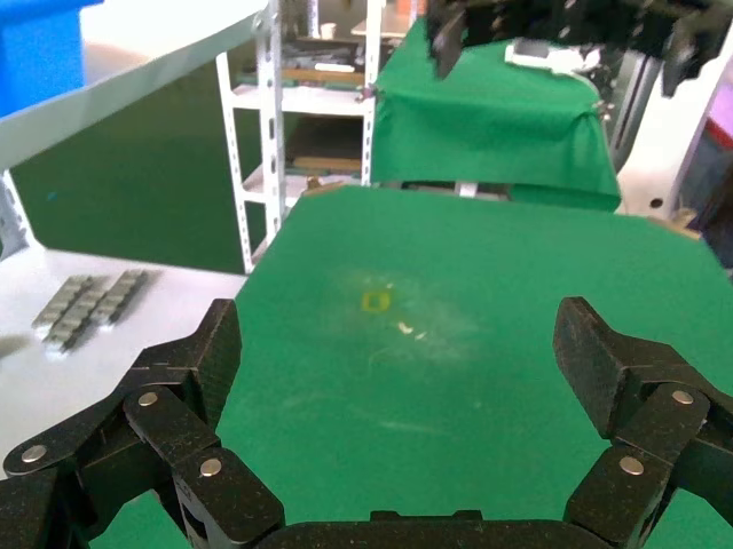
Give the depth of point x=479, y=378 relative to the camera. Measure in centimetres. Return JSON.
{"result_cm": 49.8}

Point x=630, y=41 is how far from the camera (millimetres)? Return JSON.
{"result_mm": 271}

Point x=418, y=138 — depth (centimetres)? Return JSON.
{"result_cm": 131.3}

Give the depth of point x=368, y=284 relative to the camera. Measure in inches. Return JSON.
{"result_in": 24.0}

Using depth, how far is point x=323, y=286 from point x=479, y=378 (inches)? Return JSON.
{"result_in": 8.5}

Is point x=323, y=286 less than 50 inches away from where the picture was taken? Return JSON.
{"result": true}

